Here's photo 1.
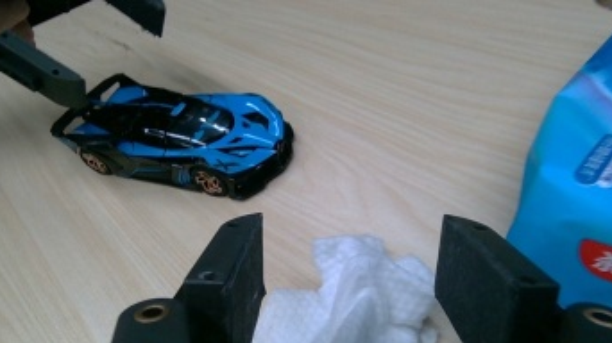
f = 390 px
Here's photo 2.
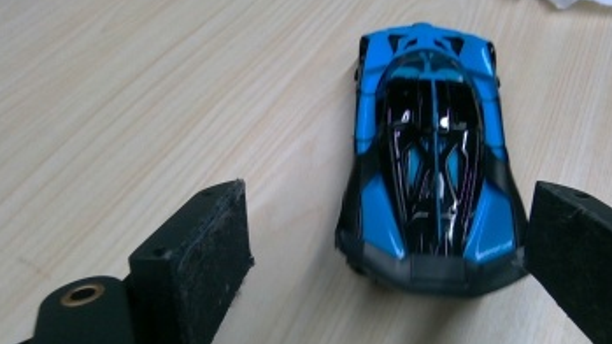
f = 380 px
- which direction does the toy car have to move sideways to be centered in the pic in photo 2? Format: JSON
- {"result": "left"}
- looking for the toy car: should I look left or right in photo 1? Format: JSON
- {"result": "left"}
